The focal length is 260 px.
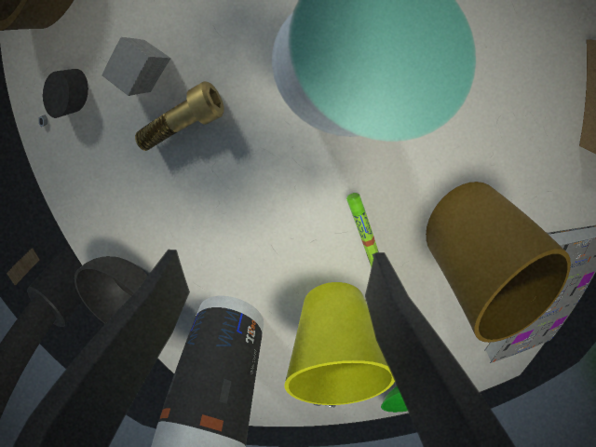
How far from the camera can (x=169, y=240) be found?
0.207 m

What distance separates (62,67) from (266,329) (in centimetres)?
31.8

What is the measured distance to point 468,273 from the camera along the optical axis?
13.0 cm

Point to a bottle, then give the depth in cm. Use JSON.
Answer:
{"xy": [374, 65], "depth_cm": 3.2}

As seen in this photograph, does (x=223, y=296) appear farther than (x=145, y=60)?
Yes

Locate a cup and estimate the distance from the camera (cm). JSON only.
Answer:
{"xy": [336, 341], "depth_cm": 15.9}

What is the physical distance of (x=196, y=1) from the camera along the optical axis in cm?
11.4

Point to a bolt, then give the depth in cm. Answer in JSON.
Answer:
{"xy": [182, 115], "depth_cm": 13.6}

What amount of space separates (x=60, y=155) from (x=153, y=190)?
11.2 centimetres

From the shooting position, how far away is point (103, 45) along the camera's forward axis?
0.403ft

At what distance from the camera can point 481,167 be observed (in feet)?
0.535

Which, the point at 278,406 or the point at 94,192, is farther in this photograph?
the point at 278,406

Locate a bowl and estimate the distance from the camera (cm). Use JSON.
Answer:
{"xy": [106, 288], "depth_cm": 22.8}

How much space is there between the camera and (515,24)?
10.3cm

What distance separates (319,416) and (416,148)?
49.4 cm

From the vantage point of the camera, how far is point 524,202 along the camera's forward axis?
17.5 cm

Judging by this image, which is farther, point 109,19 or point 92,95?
point 92,95

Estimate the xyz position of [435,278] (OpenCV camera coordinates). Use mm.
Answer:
(128, 52, 219)

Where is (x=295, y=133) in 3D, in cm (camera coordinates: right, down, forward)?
(-0.1, -5.7, 16.0)

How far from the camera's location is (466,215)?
0.149 meters

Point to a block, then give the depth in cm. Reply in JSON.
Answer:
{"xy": [135, 66], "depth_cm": 11.2}

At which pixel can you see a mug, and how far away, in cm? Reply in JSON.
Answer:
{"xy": [492, 255], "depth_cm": 11.6}

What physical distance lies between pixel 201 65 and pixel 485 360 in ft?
1.723
